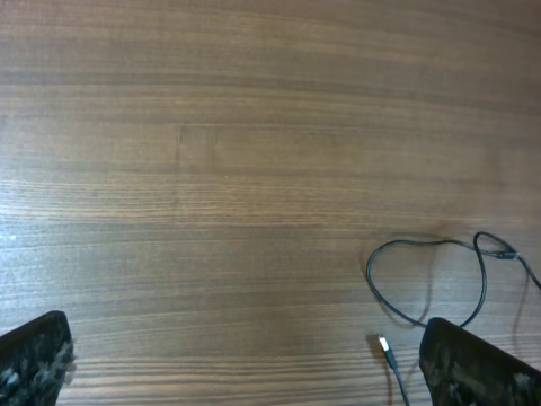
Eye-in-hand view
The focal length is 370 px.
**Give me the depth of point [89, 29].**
14.7 inches

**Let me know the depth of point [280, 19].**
17.1 inches

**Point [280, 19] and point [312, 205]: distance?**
9.0 inches

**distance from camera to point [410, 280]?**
15.6 inches

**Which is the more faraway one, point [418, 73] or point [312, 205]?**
Point [418, 73]

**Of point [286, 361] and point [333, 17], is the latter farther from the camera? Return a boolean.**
True

